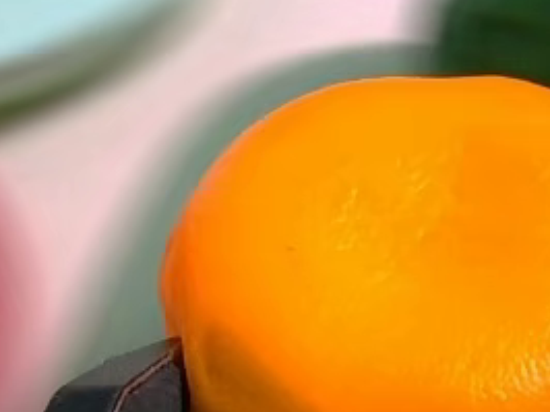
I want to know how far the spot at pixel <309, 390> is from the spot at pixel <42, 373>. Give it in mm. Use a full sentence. Measured in 3D, the distance from the spot at pixel <309, 390> to the spot at pixel <42, 373> is 103 mm.
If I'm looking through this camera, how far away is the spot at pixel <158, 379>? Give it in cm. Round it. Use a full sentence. Along the camera's viewing axis, the spot at pixel <158, 379> is 9 cm out.
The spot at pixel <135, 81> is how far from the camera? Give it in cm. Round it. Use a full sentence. The z-distance from the camera to the spot at pixel <135, 81> is 24 cm.
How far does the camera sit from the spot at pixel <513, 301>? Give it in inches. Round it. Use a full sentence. In this image, the depth of the spot at pixel <513, 301> is roughly 3 in.
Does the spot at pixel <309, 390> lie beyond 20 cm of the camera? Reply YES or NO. NO
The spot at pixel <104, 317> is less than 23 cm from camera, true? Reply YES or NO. YES
